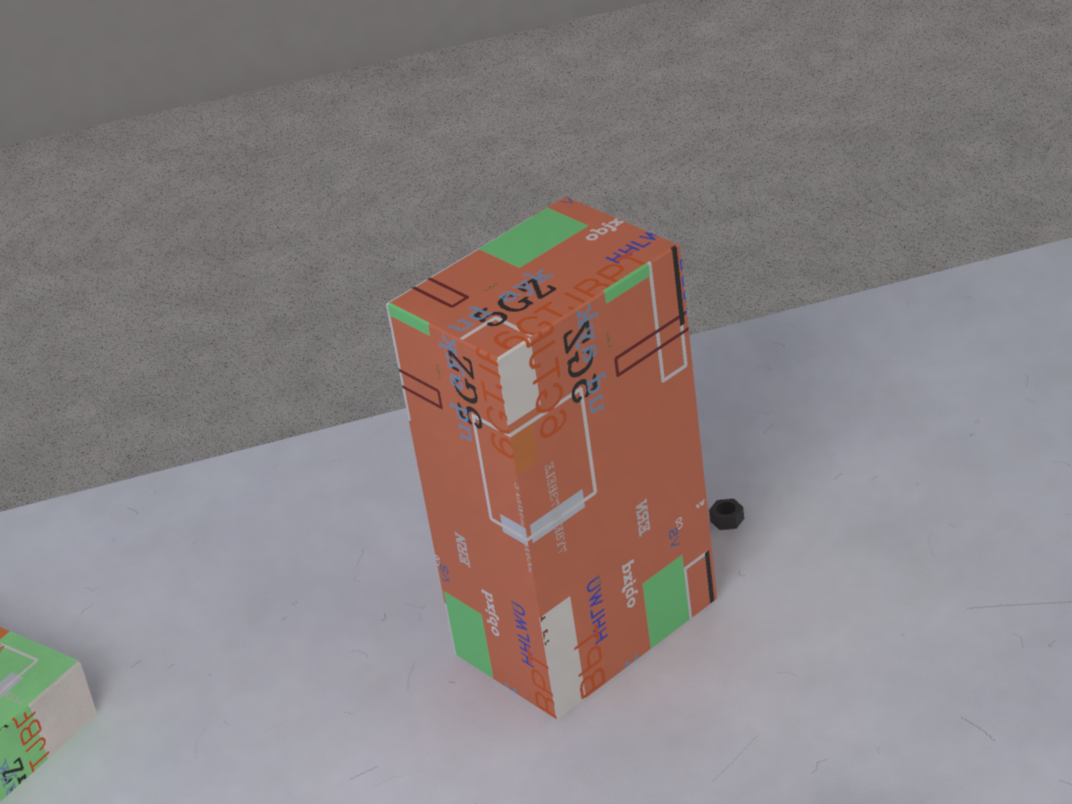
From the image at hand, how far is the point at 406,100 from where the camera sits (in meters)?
3.175

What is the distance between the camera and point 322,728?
35.71 inches

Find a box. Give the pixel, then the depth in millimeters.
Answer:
[558, 449], 834 millimeters

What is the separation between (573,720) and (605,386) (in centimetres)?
14.1

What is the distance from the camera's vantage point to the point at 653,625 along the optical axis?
91.5 centimetres

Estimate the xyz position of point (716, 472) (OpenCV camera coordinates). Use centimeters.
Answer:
(8.0, 3.1, 101.0)

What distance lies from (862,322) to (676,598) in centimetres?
22.9

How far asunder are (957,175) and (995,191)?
0.204ft

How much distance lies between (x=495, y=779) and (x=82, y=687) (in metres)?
0.176

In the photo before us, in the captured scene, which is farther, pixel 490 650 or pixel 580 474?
pixel 490 650

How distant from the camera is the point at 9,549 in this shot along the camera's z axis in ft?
3.375

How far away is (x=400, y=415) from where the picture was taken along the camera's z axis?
1075mm

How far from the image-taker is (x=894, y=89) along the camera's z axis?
3024mm

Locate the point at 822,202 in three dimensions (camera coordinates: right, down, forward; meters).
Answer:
(0.353, -0.246, 2.816)

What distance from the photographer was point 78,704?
92.0cm

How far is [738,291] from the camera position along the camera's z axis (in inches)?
105.41

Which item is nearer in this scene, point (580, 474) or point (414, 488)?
point (580, 474)
